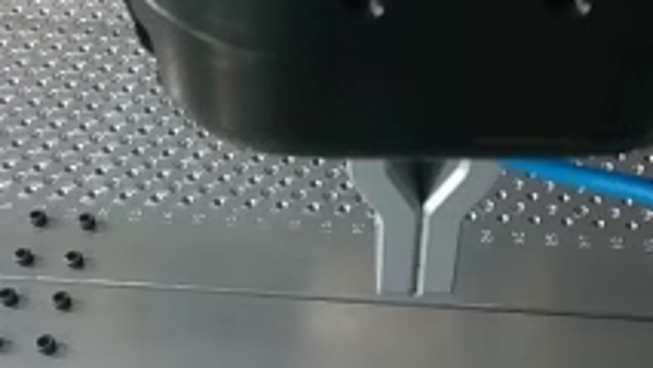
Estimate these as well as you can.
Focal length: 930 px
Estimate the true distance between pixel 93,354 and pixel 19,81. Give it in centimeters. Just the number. 24.3
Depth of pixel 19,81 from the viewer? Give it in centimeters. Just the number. 66.8
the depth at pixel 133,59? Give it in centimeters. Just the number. 68.5
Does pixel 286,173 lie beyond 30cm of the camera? Yes.
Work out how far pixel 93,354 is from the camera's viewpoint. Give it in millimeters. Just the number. 514
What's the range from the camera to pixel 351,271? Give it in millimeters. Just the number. 554
